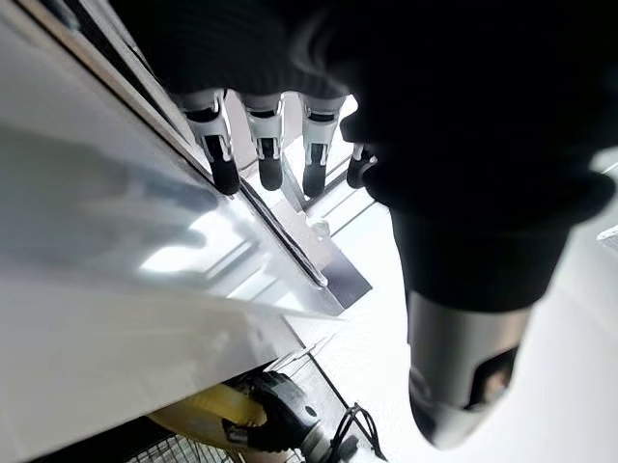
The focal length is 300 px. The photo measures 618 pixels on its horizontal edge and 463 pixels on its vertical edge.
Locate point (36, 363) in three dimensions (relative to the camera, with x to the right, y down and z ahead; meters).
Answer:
(-0.058, 0.024, 0.063)

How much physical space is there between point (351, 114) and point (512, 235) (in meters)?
0.04

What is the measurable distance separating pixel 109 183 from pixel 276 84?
0.06 meters

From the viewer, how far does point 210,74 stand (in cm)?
8.2

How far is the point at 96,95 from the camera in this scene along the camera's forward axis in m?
0.10

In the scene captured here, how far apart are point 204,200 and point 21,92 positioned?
0.10 m

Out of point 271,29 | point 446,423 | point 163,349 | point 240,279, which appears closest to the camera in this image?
point 271,29

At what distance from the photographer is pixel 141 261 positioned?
84 mm

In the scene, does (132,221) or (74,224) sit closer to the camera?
(74,224)

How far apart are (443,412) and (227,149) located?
14.5 centimetres

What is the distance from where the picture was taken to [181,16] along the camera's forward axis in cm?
6.3

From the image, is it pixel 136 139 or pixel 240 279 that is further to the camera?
pixel 240 279

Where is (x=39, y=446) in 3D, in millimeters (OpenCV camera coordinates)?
(-63, 46, 69)

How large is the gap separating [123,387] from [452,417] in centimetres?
10.1

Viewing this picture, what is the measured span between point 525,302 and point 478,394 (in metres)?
0.03

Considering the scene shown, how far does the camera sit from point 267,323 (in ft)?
0.77

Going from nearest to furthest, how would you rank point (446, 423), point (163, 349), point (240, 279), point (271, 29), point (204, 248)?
point (271, 29), point (446, 423), point (163, 349), point (204, 248), point (240, 279)

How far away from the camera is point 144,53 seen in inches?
3.01

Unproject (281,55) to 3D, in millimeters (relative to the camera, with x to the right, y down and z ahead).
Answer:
(-7, -44, 69)

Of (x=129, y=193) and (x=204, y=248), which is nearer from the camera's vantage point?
(x=129, y=193)

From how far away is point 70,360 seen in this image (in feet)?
0.24

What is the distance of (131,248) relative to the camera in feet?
0.27

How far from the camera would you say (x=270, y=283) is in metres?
0.22
